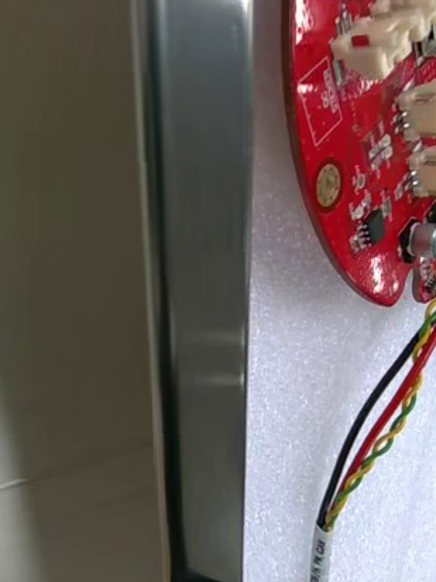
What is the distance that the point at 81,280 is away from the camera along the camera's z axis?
0.114m

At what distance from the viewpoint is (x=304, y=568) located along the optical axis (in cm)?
20.3

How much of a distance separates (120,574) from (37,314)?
0.081 meters

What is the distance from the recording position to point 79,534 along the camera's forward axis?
0.133m

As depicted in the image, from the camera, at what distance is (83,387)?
122mm

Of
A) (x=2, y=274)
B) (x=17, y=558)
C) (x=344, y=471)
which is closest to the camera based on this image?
(x=2, y=274)

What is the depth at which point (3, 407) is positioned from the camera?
0.112 metres

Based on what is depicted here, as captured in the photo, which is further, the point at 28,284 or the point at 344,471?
the point at 344,471

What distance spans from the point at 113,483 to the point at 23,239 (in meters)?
0.065

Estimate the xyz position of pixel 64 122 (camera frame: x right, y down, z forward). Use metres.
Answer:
(-0.028, -0.030, 0.104)

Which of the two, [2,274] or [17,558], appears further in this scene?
[17,558]

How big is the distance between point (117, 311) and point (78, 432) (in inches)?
1.17

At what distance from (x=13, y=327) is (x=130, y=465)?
49 millimetres

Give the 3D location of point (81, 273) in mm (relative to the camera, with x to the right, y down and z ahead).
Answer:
(-28, -3, 114)

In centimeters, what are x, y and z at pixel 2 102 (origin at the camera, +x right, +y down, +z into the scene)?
(-3.7, -3.2, 9.7)

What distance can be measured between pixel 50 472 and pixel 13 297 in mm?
43

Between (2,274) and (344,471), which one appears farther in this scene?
(344,471)

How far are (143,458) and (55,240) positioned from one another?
0.060m

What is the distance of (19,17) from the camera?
95 mm

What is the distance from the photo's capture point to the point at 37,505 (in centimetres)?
12.4

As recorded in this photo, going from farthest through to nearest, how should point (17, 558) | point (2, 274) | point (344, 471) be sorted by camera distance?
1. point (344, 471)
2. point (17, 558)
3. point (2, 274)

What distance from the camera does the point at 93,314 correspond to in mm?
118

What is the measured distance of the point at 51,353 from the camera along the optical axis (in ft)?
0.377
